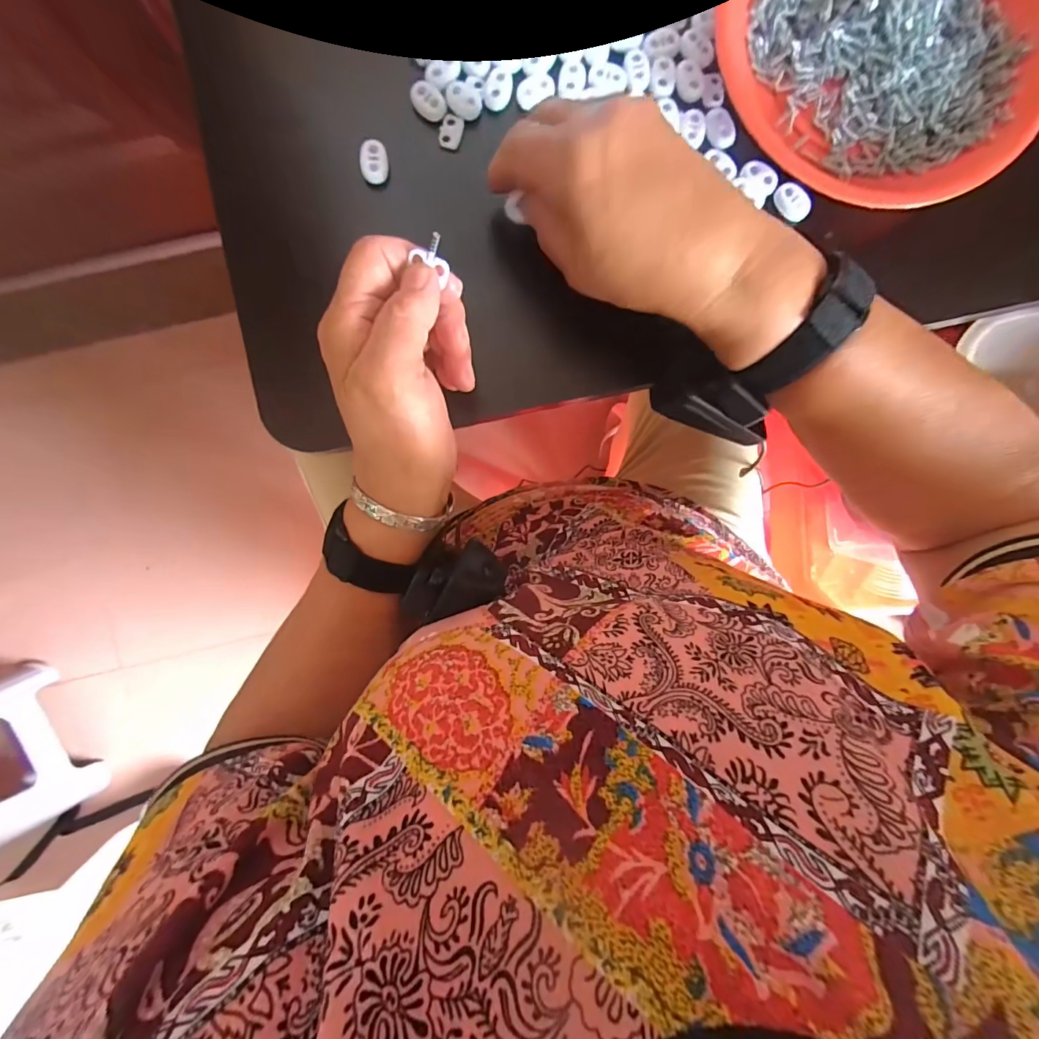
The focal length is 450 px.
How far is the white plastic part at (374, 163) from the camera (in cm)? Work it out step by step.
Endpoints: (371, 138), (378, 187)
Physical size ~ 2.8 cm
Size in the image = sqrt((378 - 371)**2 + (187 - 138)**2) = 49 px
Distance = focal length * physical size / size in the image = 450 * 2.8 / 49 = 25.7 cm
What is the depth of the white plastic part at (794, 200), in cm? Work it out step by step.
Endpoints: (777, 186), (806, 217)
Physical size ~ 2.5 cm
Size in the image = sqrt((806 - 777)**2 + (217 - 186)**2) = 42 px
Distance = focal length * physical size / size in the image = 450 * 2.5 / 42 = 26.8 cm
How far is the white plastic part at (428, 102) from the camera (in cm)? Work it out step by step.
Endpoints: (428, 81), (428, 122)
Physical size ~ 2.4 cm
Size in the image = 122 - 81 = 41 px
Distance = focal length * physical size / size in the image = 450 * 2.4 / 41 = 26.3 cm
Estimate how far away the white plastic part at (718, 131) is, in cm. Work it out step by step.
Endpoints: (720, 106), (720, 149)
Physical size ~ 2.5 cm
Size in the image = 149 - 106 = 43 px
Distance = focal length * physical size / size in the image = 450 * 2.5 / 43 = 26.2 cm
